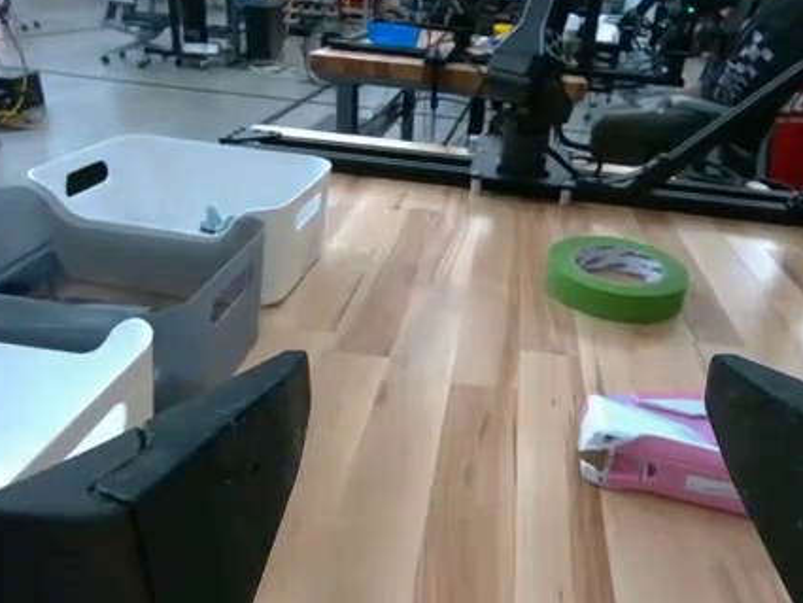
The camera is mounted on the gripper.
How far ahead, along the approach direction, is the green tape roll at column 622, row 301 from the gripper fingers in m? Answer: ~0.361 metres
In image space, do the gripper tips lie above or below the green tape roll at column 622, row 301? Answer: Below
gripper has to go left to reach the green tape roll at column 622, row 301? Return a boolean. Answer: False
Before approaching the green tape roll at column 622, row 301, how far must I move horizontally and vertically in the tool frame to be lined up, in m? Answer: Right by 0.117 metres, down by 0.123 metres
